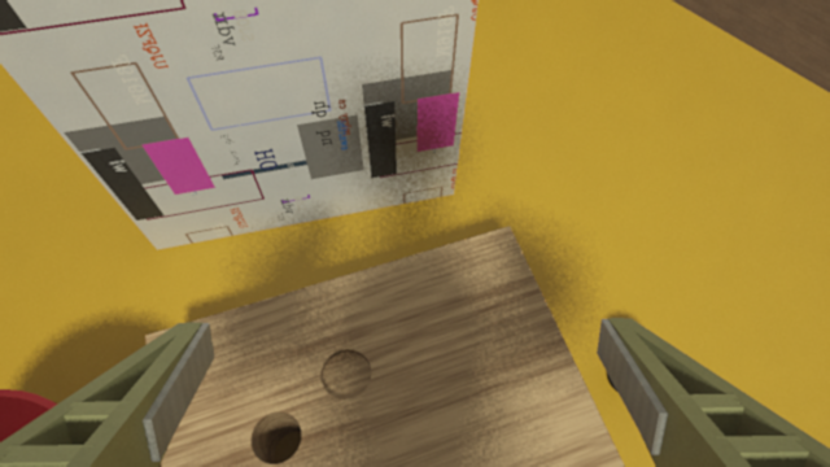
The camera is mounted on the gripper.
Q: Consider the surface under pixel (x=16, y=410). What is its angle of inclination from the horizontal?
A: 87°.
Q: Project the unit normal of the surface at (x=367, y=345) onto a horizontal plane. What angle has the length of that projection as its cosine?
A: 89°.
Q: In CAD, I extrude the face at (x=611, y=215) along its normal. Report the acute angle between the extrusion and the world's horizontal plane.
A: 90°.
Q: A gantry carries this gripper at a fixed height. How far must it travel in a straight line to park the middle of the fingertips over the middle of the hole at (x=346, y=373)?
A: 34 millimetres.
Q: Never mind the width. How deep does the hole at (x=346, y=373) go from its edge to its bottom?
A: 4 millimetres.
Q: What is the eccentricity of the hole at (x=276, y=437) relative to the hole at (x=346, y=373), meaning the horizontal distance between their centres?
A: 33 millimetres.
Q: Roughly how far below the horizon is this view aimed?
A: 61°.
